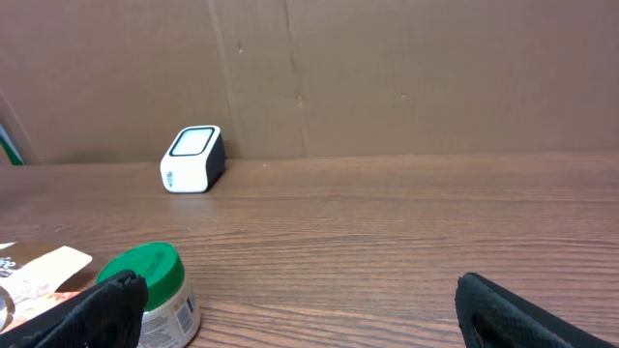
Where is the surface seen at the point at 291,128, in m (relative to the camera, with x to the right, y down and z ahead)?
(-0.031, -0.090, 0.635)

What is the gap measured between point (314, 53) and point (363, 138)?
182 millimetres

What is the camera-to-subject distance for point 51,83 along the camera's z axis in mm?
728

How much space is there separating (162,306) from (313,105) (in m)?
0.440

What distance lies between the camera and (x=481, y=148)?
0.569 meters

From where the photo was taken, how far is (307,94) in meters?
0.596

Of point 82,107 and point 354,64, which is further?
point 82,107

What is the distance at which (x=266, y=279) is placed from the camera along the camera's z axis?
13.77 inches

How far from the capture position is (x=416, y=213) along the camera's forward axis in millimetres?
427

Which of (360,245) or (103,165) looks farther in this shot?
(103,165)

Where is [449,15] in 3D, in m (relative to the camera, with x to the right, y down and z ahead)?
(0.224, -0.246, 0.489)

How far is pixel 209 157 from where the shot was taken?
1.833 ft

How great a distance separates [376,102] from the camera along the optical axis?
574 millimetres

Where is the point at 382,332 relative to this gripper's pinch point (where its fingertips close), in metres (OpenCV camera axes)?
(0.067, 0.105, 0.180)

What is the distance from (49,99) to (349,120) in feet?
2.371

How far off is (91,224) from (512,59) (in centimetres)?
73.1

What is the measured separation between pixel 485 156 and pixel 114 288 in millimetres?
602

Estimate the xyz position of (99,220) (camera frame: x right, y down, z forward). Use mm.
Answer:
(-344, 80, 516)

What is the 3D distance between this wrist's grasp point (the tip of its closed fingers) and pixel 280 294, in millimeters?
253

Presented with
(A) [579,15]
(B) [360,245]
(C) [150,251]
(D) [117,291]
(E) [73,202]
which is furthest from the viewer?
(E) [73,202]

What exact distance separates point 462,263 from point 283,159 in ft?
1.320

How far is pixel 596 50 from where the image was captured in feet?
1.537

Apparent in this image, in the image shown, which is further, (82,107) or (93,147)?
(93,147)

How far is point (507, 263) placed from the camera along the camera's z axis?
32.8cm

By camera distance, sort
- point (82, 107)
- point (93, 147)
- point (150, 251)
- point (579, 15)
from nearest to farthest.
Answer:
point (150, 251) < point (579, 15) < point (82, 107) < point (93, 147)

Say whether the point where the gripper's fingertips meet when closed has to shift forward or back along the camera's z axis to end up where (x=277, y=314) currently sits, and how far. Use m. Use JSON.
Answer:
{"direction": "forward", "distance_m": 0.210}

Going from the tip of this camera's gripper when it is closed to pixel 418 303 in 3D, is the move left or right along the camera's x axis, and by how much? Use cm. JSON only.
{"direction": "right", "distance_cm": 10.7}
